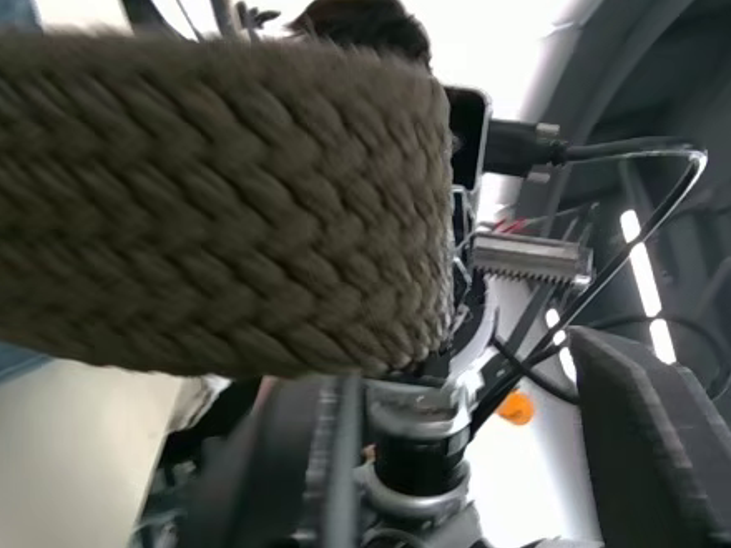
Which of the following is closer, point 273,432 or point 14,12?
point 273,432

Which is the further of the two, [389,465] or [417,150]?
[389,465]

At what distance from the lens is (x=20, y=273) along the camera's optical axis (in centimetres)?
7.8

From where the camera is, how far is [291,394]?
0.246 ft

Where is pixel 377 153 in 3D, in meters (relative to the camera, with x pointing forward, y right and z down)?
(0.074, 0.001, -0.013)

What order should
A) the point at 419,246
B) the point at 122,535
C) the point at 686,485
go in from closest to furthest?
the point at 686,485, the point at 419,246, the point at 122,535

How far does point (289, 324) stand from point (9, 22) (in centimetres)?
32.5

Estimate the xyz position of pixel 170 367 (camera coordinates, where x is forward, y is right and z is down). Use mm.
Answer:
(75, -22, 11)

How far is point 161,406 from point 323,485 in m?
0.305

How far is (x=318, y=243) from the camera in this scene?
70mm

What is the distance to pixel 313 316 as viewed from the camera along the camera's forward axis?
69mm

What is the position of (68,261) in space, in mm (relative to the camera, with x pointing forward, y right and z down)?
(73, -33, -1)

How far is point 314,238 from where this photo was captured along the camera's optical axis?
6.9 cm

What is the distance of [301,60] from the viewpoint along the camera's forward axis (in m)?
0.069

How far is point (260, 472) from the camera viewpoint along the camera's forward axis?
6.5 centimetres

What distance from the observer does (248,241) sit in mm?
68

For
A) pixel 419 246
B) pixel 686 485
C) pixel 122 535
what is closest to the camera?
pixel 686 485

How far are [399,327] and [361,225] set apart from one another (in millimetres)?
14

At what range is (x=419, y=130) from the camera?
0.076m

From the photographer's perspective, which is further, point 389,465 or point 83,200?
point 389,465

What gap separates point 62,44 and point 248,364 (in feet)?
0.132

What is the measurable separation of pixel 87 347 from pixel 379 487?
296 millimetres
